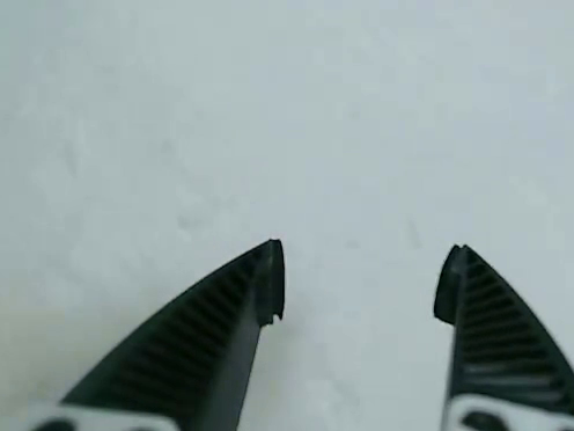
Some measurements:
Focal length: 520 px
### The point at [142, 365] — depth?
Around 93 millimetres.

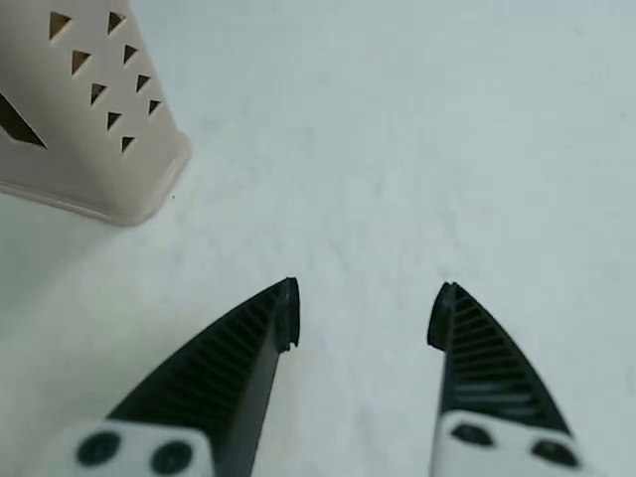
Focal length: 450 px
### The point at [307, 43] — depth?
Around 351 millimetres.

